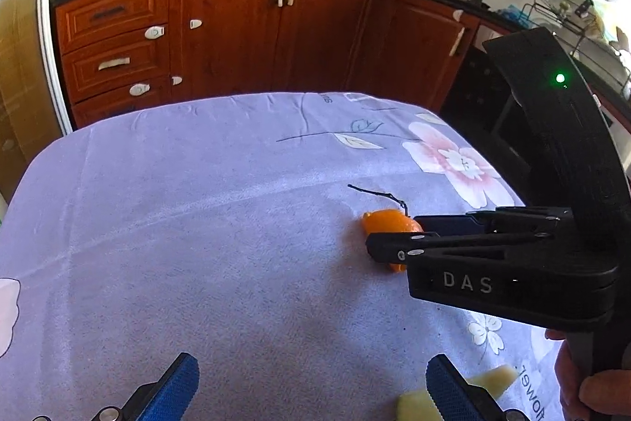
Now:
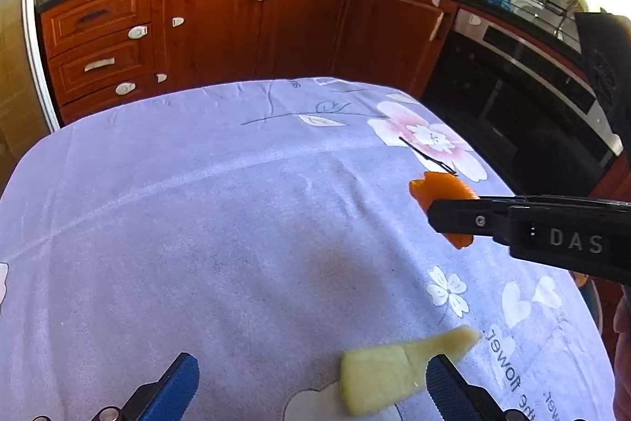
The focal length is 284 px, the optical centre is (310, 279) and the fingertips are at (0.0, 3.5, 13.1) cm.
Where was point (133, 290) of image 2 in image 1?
[172, 327]
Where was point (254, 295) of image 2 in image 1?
[308, 337]
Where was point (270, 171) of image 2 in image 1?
[313, 197]
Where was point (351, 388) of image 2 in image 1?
out of view
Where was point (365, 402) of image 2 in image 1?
out of view
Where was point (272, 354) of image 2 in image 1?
[329, 399]
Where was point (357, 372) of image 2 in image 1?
[411, 415]
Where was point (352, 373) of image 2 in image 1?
[406, 416]
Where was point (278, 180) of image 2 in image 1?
[323, 208]
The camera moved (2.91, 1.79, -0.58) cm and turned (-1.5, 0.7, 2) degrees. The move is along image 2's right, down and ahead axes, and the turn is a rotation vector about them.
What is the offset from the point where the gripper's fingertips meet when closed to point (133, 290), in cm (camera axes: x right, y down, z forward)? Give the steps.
Same point in image 1: (172, 327)
Lens distortion: too large to triangulate
Depth by eye ≈ 14.2 cm
Right of the camera ≈ -10.3 cm
Down from the camera ≈ 0.7 cm
From the fingertips = (right, down, depth) − fingertips = (-10.3, 0.7, 14.2) − (0.0, 3.5, 13.1) = (-10.3, -2.8, 1.1) cm
Between the fingers? no
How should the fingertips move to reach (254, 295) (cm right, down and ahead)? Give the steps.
Same point in image 1: (308, 337)
Lens distortion: small
Without the rotation = (308, 337) rotated by (1.5, -0.7, -2) degrees = (306, 329)
Disparity in x = 306 − 254 = 52 px
Pixels from centre = 306 − 310 = -4 px
Depth = (focal length × move right − pixels from centre × move ahead) / disparity = (284 × 2.91 − (-4) × (-0.58)) / 52 = (826.44 − 2.32) / 52 = 824.12 / 52 = 15.8 cm
Right of the camera = (x − centre x) × depth / focal length = (254 − 310) × 15.8 / 284 = -3.1 cm
Down from the camera = (y − centre y) × depth / focal length = (295 − 279) × 15.8 / 284 = 0.9 cm
From the fingertips = (right, down, depth) − fingertips = (-3.1, 0.9, 15.8) − (0.0, 3.5, 13.1) = (-3.1, -2.6, 2.7) cm
Between the fingers? no
